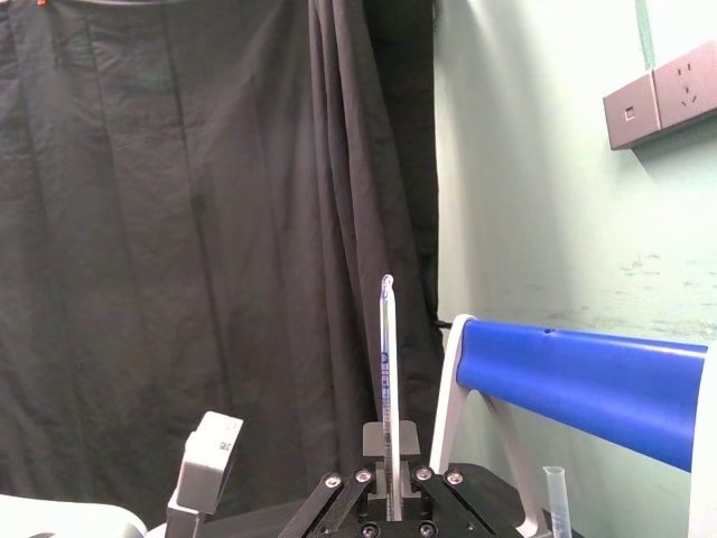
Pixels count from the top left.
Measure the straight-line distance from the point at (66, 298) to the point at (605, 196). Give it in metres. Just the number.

1.234

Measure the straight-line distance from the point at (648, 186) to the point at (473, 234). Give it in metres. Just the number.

0.531

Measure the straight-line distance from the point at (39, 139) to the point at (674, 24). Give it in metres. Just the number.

1.360

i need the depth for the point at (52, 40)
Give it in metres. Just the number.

1.121

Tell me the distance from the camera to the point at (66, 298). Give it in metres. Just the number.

1.106

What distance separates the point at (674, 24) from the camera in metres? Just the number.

0.610

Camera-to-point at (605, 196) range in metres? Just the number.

0.756

